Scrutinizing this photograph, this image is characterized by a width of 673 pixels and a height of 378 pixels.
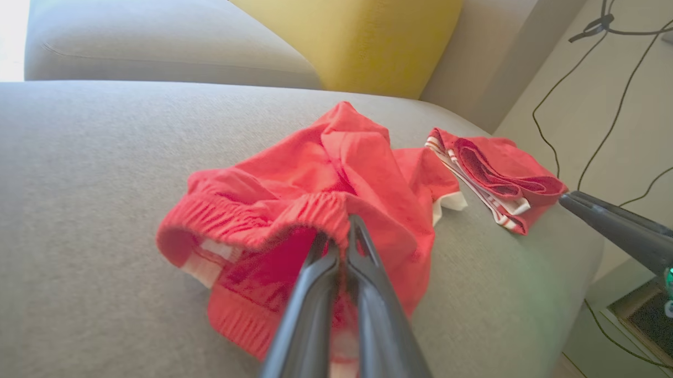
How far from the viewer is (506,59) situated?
0.698m

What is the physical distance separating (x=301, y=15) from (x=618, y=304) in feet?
3.688

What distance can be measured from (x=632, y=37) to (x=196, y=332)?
1.073 metres

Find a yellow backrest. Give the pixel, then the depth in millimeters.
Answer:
[346,39], 692 millimeters

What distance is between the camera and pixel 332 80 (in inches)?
29.59

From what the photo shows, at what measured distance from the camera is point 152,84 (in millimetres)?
328

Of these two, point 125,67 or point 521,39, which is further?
point 521,39

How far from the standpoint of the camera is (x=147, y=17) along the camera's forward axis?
21.52 inches

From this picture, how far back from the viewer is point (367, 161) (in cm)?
20.3

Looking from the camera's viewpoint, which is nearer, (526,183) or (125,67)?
(526,183)

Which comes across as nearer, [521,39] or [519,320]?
[519,320]

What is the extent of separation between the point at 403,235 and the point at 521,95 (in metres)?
0.975

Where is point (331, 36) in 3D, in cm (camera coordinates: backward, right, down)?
(-73.0, -1.4, -40.6)

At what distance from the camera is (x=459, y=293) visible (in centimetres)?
21.8

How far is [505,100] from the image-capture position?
0.843 meters

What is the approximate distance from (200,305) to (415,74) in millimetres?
822

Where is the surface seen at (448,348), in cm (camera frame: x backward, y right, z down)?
(-18.2, 7.9, 11.2)

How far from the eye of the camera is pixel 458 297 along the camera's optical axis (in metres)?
0.216
